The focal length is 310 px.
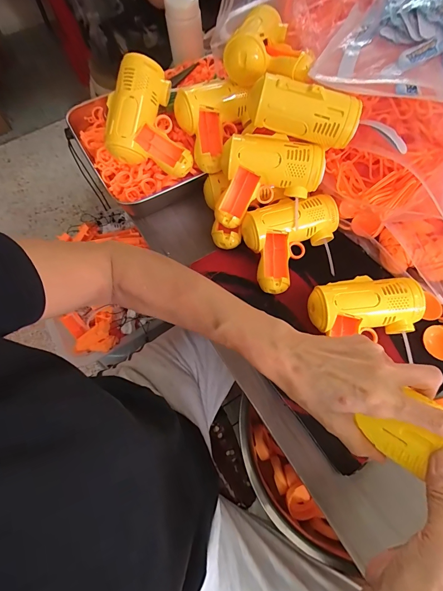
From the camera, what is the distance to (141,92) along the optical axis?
0.41 metres

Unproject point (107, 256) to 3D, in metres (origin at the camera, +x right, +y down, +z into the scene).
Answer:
(-0.109, -0.038, 0.304)

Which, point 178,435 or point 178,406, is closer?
point 178,435

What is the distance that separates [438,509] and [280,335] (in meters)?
0.15

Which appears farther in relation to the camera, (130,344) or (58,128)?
(58,128)

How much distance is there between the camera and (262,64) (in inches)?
15.76

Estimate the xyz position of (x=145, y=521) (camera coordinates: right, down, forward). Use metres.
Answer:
(-0.055, 0.164, 0.236)

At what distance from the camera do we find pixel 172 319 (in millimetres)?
301

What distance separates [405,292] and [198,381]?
33.1 cm

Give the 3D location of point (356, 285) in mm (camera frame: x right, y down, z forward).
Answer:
(166, -13, 377)

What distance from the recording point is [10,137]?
5.063 feet

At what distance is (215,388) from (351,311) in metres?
0.26

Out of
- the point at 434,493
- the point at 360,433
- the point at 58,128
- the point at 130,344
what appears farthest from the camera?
the point at 58,128

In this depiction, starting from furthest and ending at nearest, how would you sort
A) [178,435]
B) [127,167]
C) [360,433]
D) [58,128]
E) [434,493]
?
1. [58,128]
2. [127,167]
3. [178,435]
4. [360,433]
5. [434,493]

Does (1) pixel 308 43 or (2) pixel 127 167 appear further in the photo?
(2) pixel 127 167

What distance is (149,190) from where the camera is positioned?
0.47 meters

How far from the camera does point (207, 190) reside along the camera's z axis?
1.507ft

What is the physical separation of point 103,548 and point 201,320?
0.17 metres

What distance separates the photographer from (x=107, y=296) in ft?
1.01

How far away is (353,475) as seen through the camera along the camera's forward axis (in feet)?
1.12

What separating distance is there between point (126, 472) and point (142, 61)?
1.537 ft

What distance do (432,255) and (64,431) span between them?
0.45 m

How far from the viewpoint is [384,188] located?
15.58 inches
